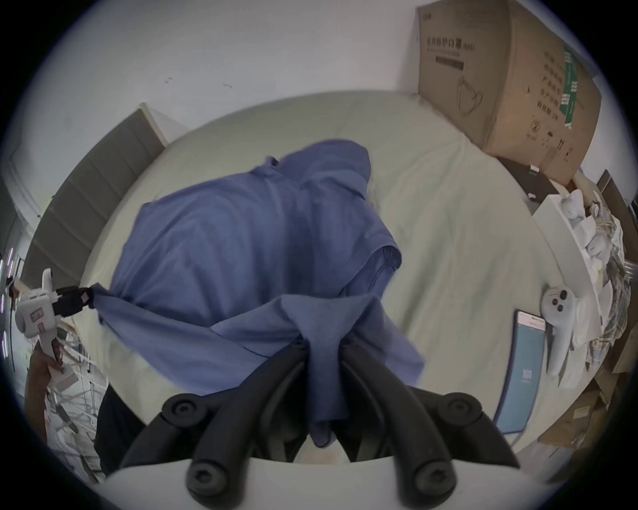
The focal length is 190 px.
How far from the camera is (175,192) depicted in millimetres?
362

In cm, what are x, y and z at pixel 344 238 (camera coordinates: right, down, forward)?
(2.9, -1.8, 21.1)

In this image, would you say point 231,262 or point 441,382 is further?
point 231,262

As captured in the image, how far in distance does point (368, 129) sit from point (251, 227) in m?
0.36

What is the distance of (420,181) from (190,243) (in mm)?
392

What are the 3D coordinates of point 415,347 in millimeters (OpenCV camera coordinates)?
(94, 90, 155)

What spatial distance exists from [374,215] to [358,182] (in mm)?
66

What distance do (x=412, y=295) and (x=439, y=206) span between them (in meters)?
0.15

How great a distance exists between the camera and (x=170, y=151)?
668 mm

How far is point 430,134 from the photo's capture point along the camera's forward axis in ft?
1.16

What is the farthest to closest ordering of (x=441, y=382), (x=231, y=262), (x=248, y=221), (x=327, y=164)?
1. (x=327, y=164)
2. (x=248, y=221)
3. (x=231, y=262)
4. (x=441, y=382)

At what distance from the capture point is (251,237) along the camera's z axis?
0.790 ft

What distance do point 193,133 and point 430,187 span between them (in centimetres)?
109.0

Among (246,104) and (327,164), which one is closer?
(327,164)

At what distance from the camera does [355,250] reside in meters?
0.20

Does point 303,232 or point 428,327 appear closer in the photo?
point 428,327

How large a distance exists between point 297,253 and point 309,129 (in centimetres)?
38.0

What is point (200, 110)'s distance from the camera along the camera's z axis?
711 millimetres

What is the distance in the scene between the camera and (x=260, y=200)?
27.0cm

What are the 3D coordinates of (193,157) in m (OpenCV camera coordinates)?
(-0.430, -0.335, 0.497)

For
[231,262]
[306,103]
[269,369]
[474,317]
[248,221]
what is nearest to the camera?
[269,369]

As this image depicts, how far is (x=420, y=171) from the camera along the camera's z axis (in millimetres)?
280

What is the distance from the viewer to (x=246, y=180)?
0.31 m
